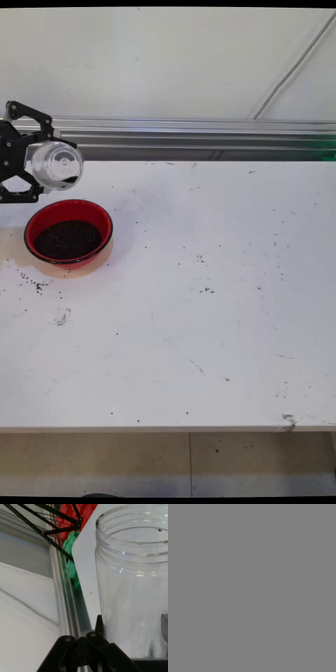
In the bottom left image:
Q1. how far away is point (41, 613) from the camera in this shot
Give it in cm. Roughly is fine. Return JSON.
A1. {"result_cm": 82}

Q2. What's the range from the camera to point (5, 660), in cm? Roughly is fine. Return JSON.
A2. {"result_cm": 63}

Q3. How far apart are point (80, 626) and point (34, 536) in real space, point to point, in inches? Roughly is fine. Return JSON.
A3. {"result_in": 24}

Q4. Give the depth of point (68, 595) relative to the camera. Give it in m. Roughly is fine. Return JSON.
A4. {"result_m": 0.87}

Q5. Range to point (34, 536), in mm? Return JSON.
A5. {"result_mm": 1143}

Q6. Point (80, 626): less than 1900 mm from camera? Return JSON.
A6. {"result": true}

